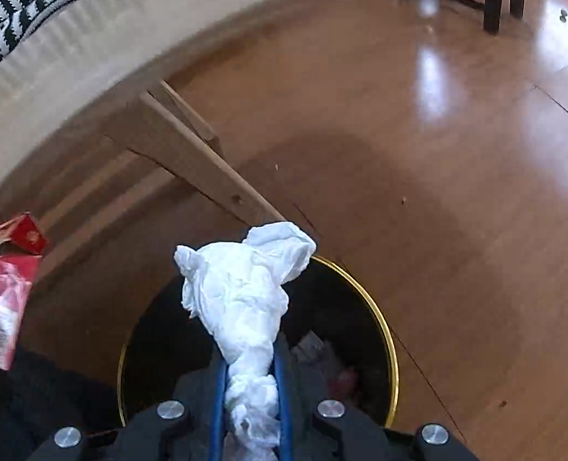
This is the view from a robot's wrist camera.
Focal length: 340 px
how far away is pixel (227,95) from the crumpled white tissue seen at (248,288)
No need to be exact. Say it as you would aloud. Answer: eight hundred fifty-two millimetres
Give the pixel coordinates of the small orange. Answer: not visible
